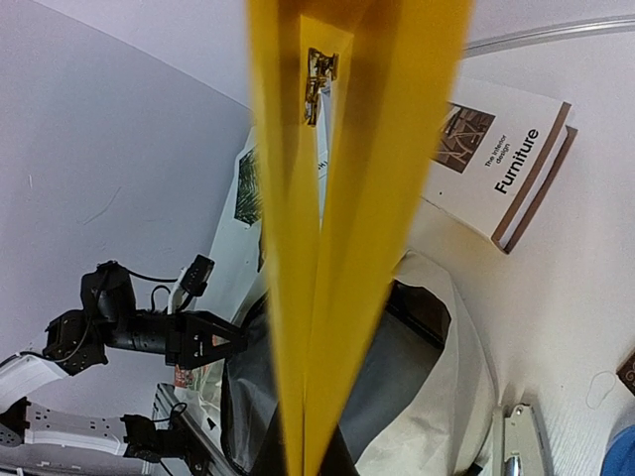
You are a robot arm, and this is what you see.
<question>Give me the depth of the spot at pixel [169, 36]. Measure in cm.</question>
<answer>59.6 centimeters.</answer>
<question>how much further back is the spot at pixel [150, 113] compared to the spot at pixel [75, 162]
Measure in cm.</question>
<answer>9.8 centimeters.</answer>
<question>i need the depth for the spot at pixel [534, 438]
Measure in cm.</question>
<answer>20.6 centimeters.</answer>
